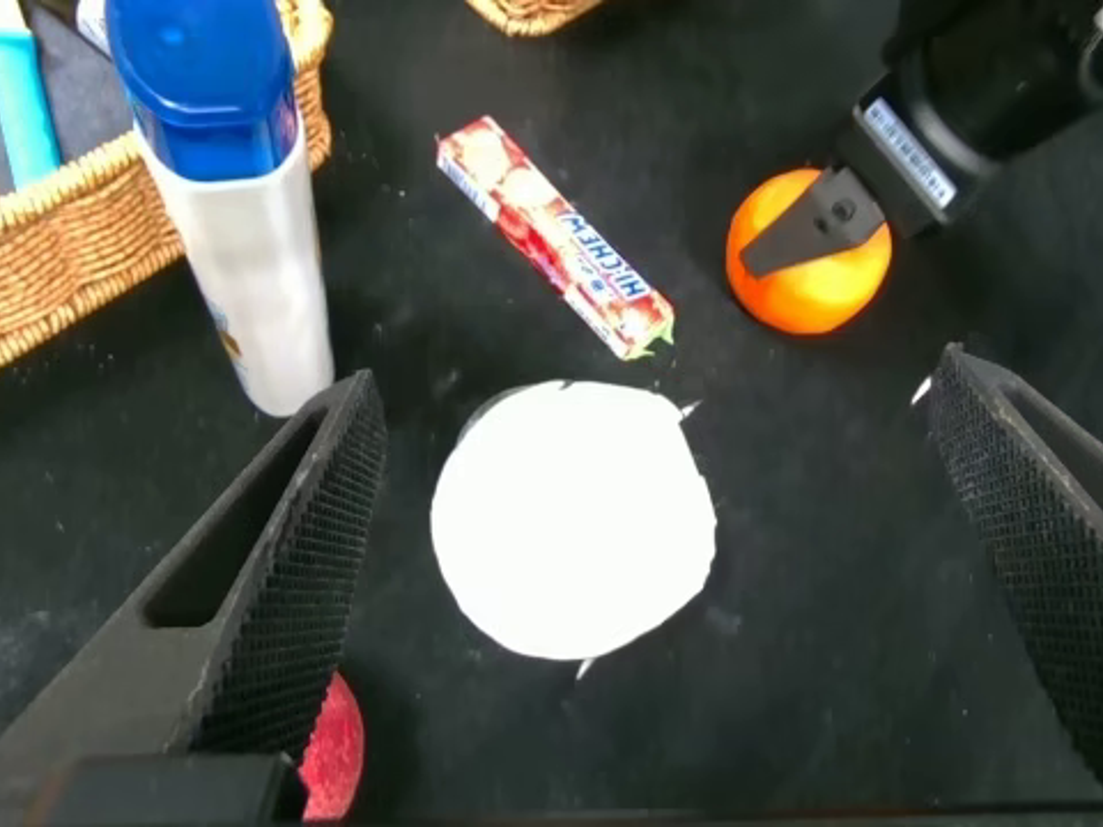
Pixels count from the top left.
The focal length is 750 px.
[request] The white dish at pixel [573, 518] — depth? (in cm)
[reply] 27.0 centimeters
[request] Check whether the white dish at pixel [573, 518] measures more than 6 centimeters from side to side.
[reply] Yes
